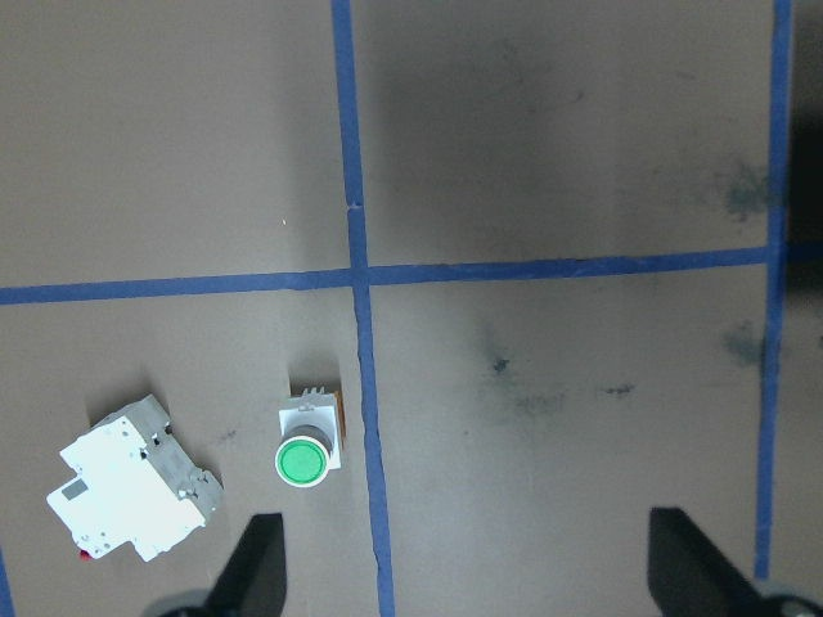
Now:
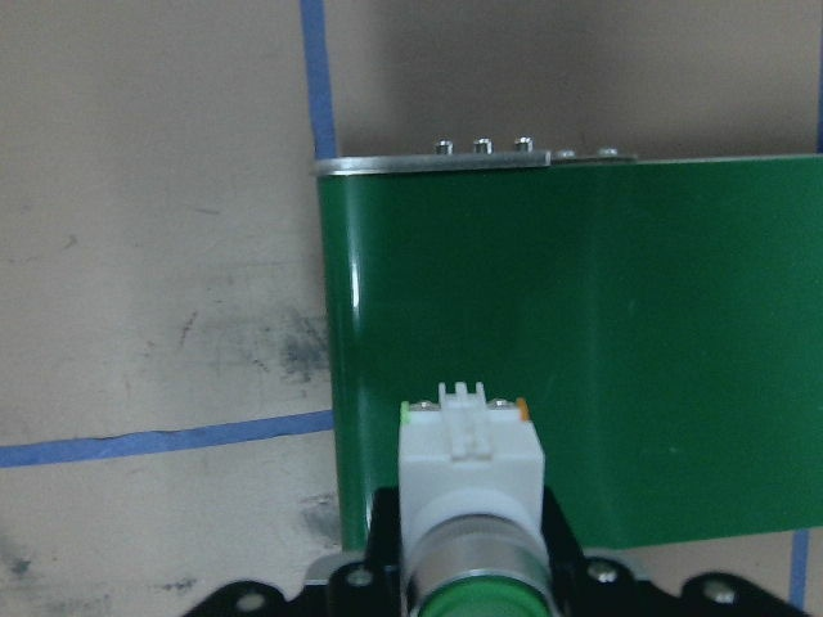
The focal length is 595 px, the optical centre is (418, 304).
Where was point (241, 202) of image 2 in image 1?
[712, 68]
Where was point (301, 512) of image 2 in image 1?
[724, 334]
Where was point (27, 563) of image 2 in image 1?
[506, 362]
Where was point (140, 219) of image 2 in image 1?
[634, 79]
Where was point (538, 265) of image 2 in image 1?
out of view
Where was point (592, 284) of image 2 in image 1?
out of view
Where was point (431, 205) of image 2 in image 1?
out of view
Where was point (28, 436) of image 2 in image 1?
[524, 255]
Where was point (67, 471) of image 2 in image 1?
[548, 286]
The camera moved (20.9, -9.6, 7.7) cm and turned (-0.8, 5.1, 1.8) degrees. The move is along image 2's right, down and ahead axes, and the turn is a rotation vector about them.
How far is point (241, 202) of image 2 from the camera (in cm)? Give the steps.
Same point in image 1: (712, 68)
Lens distortion: small
With the camera's turn undone = (712, 68) rotated by (0.8, -5.1, -1.8) degrees = (643, 60)
Parallax in x = 643 - 241 = 402 px
Pixels from centre = 643 - 418 = 225 px
Depth = (focal length * move right - pixels from centre * move ahead) / parallax = (595 * 20.9 - 225 * 7.7) / 402 = (12435.5 - 1732.5) / 402 = 10703 / 402 = 26.6 cm
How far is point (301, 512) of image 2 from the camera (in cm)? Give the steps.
Same point in image 1: (724, 334)
Lens distortion: small
With the camera's turn undone = (724, 334) rotated by (0.8, -5.1, -1.8) degrees = (660, 316)
Parallax in x = 660 - 301 = 359 px
Pixels from centre = 660 - 418 = 242 px
Depth = (focal length * move right - pixels from centre * move ahead) / parallax = (595 * 20.9 - 242 * 7.7) / 359 = (12435.5 - 1863.4) / 359 = 10572.1 / 359 = 29.4 cm
